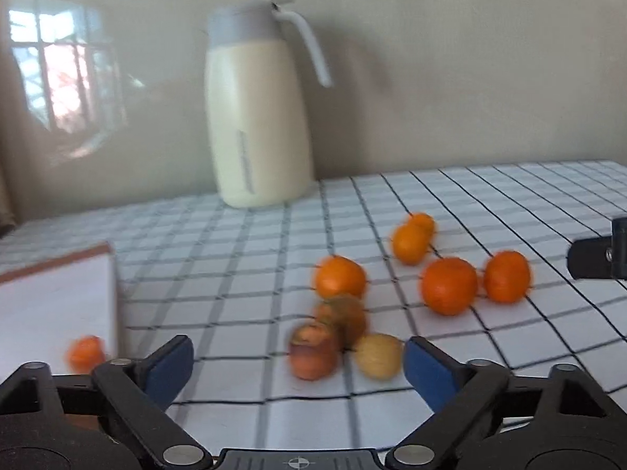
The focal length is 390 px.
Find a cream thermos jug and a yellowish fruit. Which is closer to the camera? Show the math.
Cream thermos jug: at (257, 115), depth ≈ 46.7 cm
Yellowish fruit: at (378, 355), depth ≈ 20.5 cm
Depths: 20.5 < 46.7
Closer to the camera: yellowish fruit
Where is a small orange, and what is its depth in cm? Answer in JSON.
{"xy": [86, 354], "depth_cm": 21.8}
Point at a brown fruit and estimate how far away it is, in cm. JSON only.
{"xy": [314, 351], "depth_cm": 21.1}
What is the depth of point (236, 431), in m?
0.188
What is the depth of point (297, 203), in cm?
52.0
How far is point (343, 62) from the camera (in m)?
0.566
